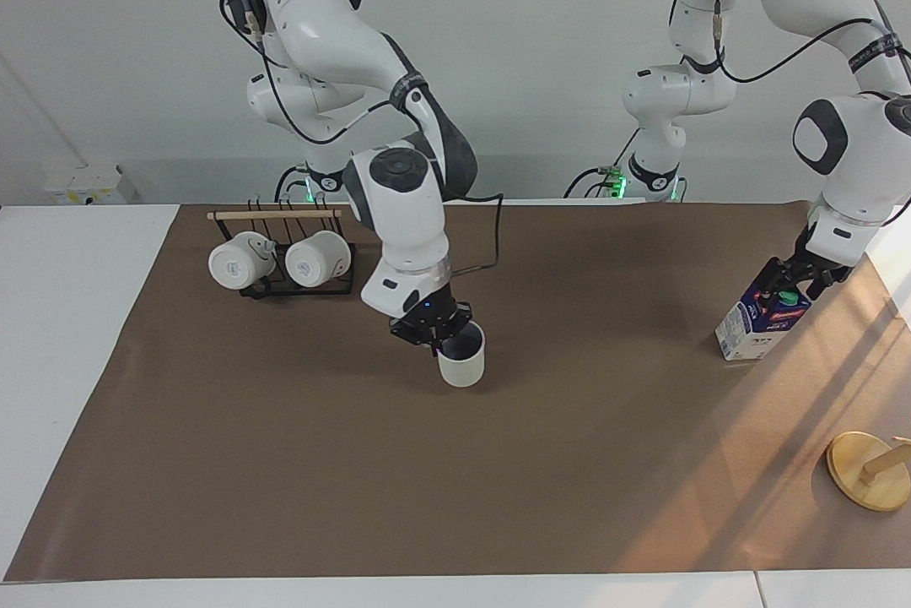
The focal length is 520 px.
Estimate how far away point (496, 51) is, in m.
1.581
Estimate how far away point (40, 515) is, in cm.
81.4
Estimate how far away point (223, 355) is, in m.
0.992
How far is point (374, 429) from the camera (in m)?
0.912
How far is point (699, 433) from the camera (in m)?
0.920
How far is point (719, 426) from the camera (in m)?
0.924
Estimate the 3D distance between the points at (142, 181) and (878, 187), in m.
2.213
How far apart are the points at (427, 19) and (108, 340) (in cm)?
115.8
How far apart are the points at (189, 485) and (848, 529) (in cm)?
107.1
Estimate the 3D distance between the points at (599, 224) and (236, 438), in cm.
87.2
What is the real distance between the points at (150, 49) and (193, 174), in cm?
47.2
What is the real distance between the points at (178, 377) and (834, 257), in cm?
109.4
